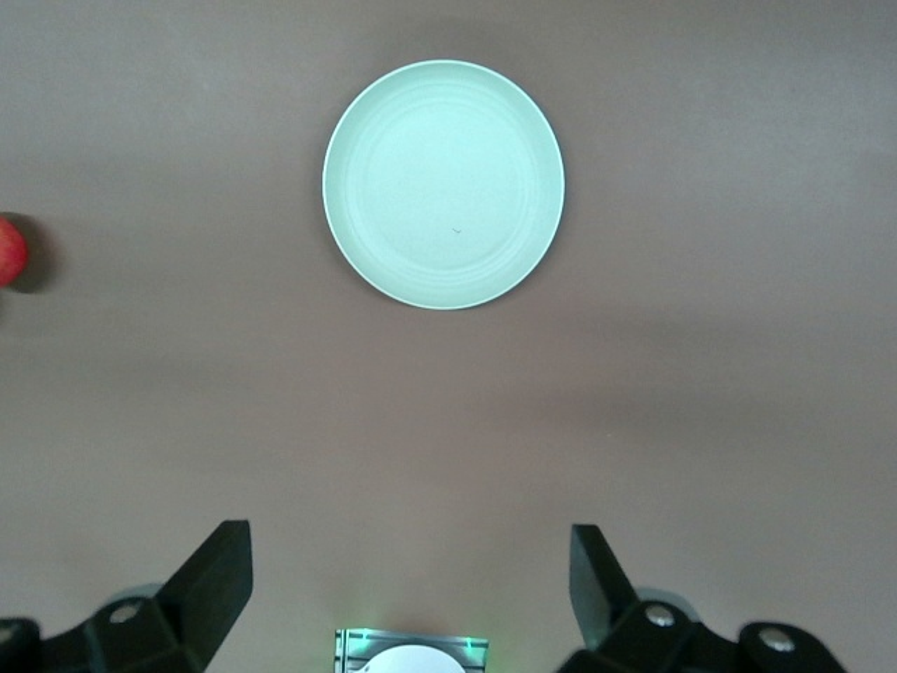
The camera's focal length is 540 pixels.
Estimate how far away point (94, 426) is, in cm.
60.1
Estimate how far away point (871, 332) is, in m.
0.566
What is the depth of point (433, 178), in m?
0.522
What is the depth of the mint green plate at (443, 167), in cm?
50.3
